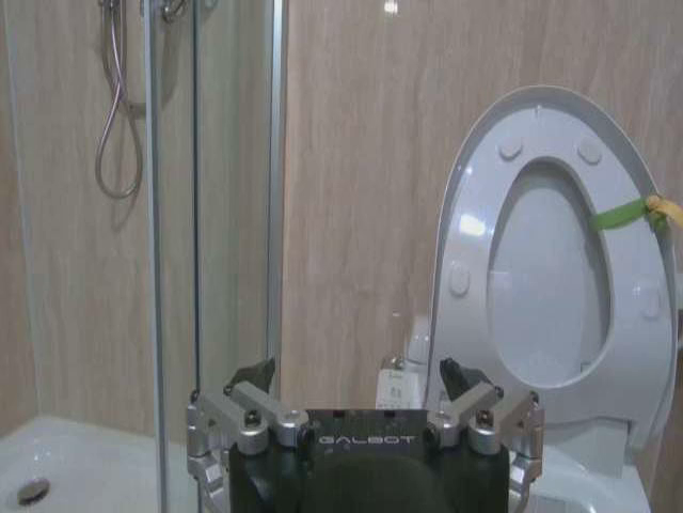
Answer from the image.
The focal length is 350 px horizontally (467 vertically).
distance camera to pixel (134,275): 42 in.
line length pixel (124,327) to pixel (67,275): 9 in.
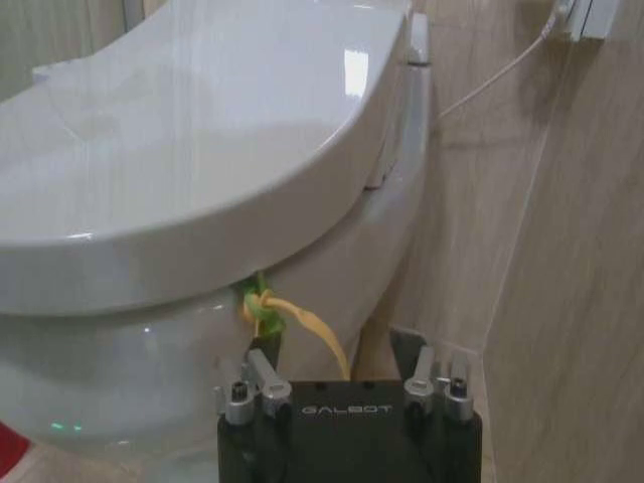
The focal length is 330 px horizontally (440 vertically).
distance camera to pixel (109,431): 9 in.
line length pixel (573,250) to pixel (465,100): 12 in.
